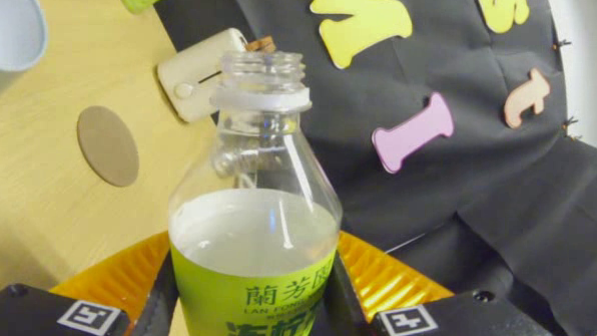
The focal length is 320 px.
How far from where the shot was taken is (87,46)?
325 mm

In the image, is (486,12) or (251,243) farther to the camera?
(486,12)

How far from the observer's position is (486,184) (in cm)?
102.1

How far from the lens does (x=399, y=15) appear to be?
2.477 feet

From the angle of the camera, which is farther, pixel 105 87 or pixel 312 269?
pixel 105 87

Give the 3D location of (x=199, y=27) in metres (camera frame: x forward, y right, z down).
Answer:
(0.666, -0.230, -0.374)

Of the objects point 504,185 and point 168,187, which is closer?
point 168,187

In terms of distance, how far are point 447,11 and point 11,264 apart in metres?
1.044

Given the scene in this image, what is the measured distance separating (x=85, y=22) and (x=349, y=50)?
2.090 ft

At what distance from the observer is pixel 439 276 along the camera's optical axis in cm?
88.8

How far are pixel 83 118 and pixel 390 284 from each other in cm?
33.4

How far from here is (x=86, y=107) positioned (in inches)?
11.77

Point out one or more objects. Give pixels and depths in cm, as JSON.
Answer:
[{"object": "round brown coaster", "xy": [107, 144], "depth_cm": 31.5}, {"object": "orange ridged plate", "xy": [399, 278], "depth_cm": 10.6}, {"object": "cream-coloured box", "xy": [200, 72], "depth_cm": 47.1}]

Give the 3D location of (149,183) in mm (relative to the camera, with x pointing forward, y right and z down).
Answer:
(372, -182, 28)

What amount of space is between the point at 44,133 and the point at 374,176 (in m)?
0.884

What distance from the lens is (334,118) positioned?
2.823 feet

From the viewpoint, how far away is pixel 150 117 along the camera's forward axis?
17.00 inches

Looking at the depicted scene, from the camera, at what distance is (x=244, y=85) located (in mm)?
95
